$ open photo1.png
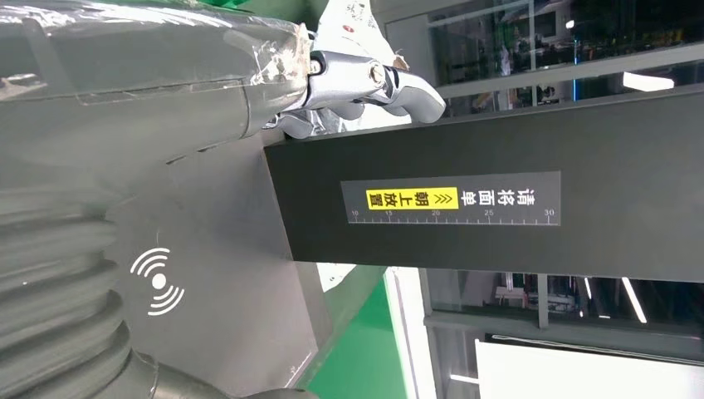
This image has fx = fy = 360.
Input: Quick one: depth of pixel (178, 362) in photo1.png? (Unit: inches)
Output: 12.3
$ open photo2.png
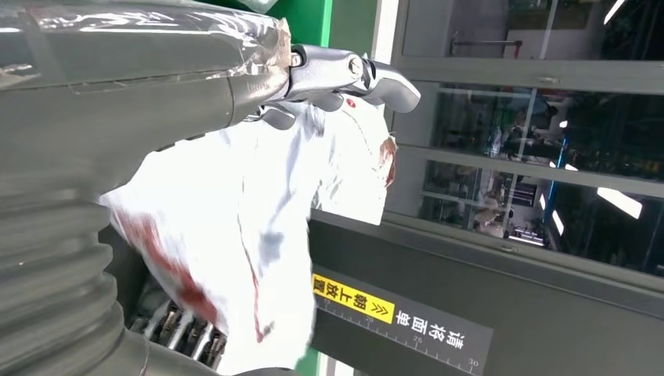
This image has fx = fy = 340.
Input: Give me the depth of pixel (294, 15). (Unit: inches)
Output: 14.8
